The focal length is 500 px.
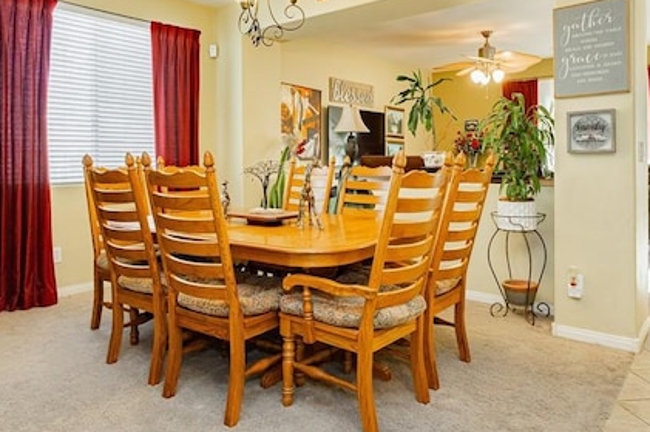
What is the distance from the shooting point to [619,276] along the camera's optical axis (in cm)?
291

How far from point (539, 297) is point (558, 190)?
2.90ft

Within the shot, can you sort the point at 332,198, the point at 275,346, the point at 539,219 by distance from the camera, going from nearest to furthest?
the point at 275,346 < the point at 539,219 < the point at 332,198

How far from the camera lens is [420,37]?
6123 mm

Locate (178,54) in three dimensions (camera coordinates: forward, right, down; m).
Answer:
(4.50, -1.36, -1.49)

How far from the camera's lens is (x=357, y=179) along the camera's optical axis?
3.17 metres

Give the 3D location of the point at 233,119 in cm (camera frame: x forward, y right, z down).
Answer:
(484, -89, -95)

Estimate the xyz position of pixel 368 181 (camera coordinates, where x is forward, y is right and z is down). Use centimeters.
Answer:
(314, 27, -22)

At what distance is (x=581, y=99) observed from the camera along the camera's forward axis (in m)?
2.92

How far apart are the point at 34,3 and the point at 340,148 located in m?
3.97

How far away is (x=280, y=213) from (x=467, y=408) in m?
1.31

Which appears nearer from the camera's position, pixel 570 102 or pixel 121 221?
pixel 121 221

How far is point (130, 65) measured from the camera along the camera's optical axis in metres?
4.32

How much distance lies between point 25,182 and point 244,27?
92.6 inches

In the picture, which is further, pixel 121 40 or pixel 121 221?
pixel 121 40

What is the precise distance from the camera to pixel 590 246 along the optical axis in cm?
299

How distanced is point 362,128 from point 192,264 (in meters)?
4.33

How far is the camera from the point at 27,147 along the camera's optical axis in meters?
3.56

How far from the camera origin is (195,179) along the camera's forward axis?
1898 mm

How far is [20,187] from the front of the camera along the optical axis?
3.55 meters

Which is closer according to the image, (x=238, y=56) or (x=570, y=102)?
(x=570, y=102)

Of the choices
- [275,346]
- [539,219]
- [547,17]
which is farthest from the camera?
[547,17]

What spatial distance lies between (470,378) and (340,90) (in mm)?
4823
